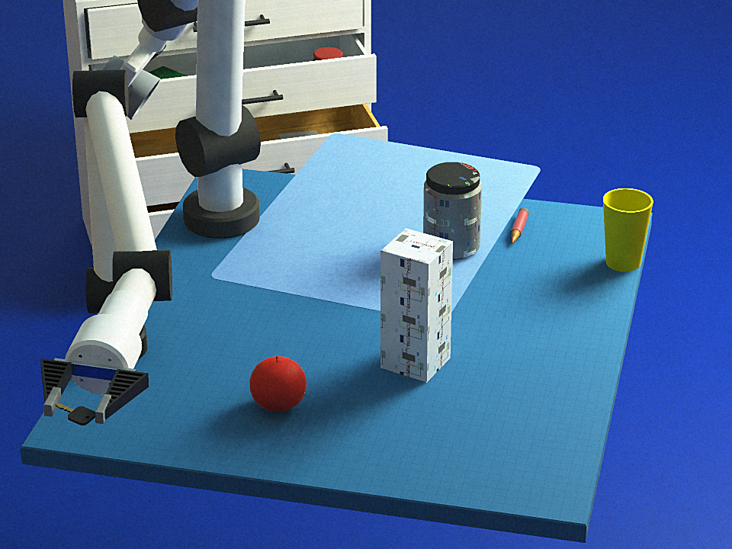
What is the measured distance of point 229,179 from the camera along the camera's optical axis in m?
2.920

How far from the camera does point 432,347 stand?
259.3cm

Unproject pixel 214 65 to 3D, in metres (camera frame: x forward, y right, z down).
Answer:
(2.801, -0.221, -0.305)

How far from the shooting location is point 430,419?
2.533m

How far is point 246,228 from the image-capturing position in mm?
2949

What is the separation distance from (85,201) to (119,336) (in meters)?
2.247

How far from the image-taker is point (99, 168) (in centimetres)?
244.1

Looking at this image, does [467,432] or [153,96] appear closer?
[467,432]

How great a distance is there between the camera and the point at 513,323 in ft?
8.970

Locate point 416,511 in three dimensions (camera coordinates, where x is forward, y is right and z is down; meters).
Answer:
(2.391, 0.063, 0.295)

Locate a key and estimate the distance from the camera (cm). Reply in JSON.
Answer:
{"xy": [78, 414], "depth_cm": 209.6}

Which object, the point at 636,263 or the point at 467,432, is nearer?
the point at 467,432

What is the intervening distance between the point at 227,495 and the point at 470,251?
0.930 m

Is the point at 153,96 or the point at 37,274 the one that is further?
the point at 37,274

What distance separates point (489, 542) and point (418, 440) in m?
1.016

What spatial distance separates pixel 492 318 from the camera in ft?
9.010

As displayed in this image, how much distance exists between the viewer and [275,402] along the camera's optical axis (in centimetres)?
251.3

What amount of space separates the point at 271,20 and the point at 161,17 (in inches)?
45.71

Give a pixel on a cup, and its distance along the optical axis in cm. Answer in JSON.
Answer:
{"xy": [625, 227], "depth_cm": 280.8}
